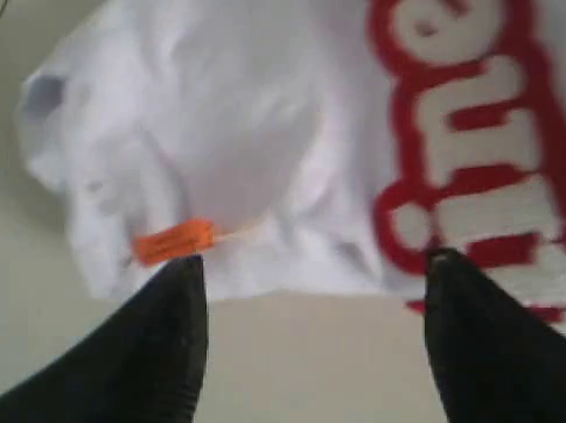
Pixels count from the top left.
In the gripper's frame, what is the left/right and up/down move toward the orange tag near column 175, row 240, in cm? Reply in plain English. In the gripper frame, pointing the fingers straight at the orange tag near column 175, row 240 calls for a shift of 5.7 cm left and 5.2 cm down.
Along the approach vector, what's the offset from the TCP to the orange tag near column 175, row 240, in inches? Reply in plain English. Along the tool axis, the orange tag near column 175, row 240 sits beyond the tool tip by 4.4 in.
